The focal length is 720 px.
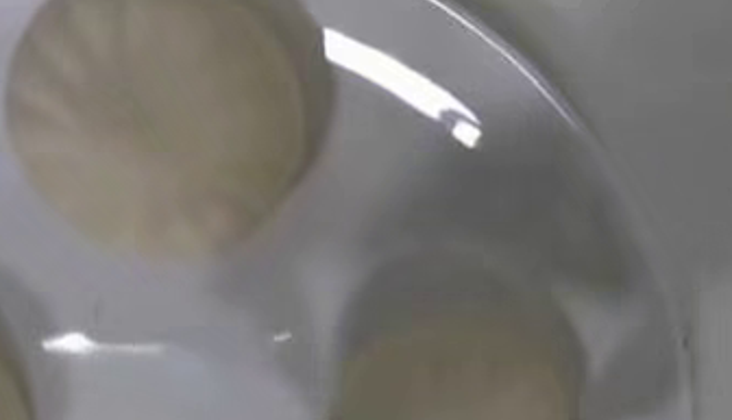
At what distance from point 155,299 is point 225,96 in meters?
0.074

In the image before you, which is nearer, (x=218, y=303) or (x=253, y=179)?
(x=253, y=179)

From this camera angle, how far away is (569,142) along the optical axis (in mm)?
221

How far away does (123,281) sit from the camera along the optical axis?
0.239m

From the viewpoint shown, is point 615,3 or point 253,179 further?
point 615,3

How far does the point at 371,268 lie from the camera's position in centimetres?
23.7

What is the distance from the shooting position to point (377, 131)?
0.231m

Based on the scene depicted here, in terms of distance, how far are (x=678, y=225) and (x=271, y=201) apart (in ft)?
0.453

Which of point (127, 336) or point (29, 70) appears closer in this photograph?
point (29, 70)

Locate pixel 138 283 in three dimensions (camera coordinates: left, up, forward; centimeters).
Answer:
(7.3, -2.4, 23.9)

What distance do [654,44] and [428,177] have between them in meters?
0.090

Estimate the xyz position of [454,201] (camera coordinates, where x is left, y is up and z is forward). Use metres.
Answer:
(-0.029, 0.002, 0.232)

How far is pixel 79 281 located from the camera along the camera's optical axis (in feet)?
0.783

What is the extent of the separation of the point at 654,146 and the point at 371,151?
3.82 inches

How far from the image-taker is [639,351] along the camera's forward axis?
8.86 inches

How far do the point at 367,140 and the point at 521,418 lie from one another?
0.100 m

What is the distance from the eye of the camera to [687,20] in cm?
24.3

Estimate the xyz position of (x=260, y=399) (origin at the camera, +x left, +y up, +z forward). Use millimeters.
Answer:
(35, -63, 239)

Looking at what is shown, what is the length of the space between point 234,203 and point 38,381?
0.094 meters

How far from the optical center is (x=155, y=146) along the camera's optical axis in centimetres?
20.8

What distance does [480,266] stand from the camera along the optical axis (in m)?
0.234
